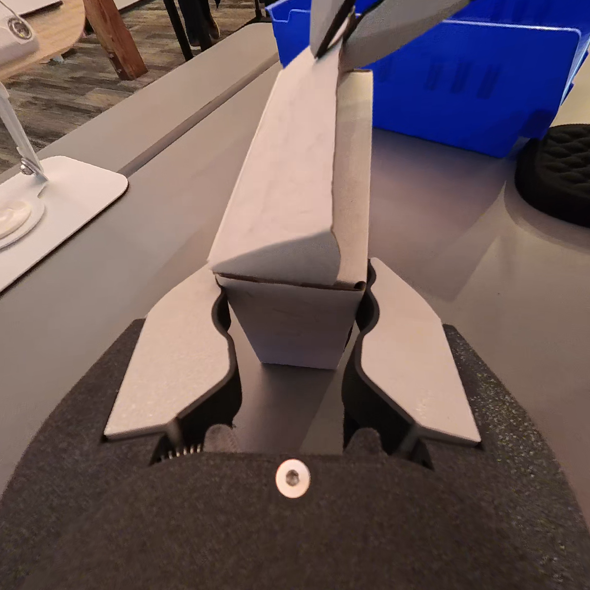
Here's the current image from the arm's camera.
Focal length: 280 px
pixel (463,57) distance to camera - 0.223 m
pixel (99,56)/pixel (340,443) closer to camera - Pixel (340,443)
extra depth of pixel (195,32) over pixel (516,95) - 2.102 m
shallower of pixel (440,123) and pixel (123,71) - Pixel (440,123)
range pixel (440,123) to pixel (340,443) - 0.306 m
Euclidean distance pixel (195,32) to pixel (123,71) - 0.700 m
